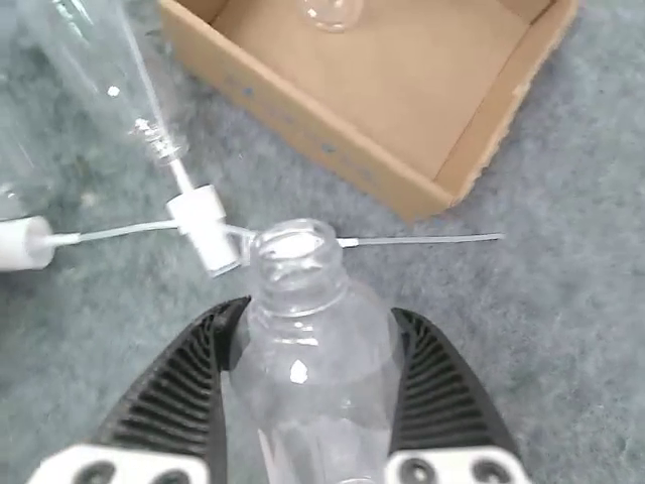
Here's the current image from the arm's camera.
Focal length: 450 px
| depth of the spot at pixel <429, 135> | 270 millimeters |
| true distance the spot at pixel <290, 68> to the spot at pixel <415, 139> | 84 millimeters |
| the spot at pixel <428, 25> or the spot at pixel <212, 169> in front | The spot at pixel <212, 169> |
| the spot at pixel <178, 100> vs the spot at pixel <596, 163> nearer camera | The spot at pixel <178, 100> |
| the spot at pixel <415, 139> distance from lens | 268 millimeters |
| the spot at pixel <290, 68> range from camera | 263 millimeters |
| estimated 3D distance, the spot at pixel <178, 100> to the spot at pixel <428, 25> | 158 millimeters |
